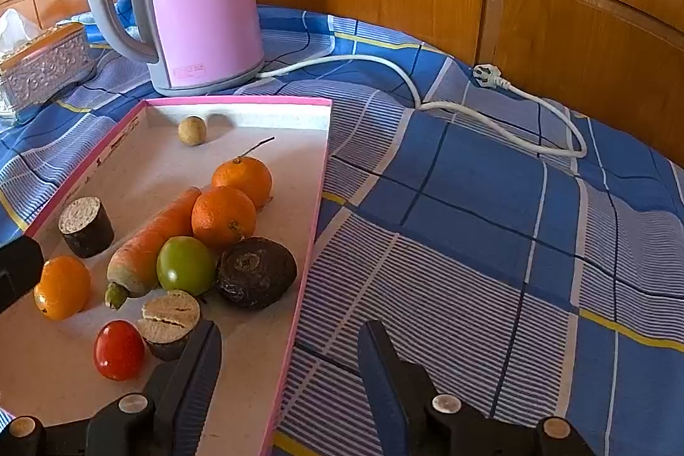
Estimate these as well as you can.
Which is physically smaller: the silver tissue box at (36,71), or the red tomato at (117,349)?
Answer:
the red tomato
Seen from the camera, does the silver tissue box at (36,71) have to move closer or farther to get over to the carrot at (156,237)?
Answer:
closer
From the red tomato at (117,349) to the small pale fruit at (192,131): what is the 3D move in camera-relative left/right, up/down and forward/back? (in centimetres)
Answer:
0.1 cm to the right, then 13.7 cm up, then 14.6 cm forward
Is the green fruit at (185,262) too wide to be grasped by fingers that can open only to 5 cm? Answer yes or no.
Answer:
no
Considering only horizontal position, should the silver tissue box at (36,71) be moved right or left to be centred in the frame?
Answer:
right
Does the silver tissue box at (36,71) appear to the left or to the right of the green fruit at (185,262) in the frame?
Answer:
left
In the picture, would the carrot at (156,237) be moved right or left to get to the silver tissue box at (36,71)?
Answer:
left
